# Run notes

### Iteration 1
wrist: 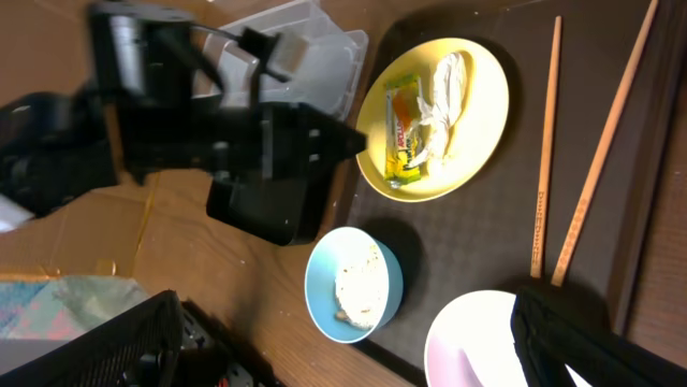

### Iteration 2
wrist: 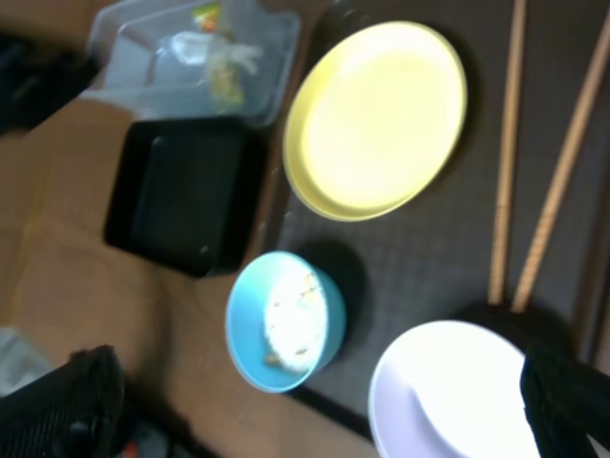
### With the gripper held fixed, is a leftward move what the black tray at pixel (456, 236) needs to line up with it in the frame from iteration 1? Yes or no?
Yes

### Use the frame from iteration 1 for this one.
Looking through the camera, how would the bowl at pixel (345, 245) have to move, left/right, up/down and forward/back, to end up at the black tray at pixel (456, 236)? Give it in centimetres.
11.0 centimeters to the right; 1.8 centimeters up; 6.5 centimeters back

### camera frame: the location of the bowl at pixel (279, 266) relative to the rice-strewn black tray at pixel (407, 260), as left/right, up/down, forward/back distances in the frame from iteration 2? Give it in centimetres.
11.0 centimeters to the left; 1.0 centimeters down; 4.6 centimeters forward

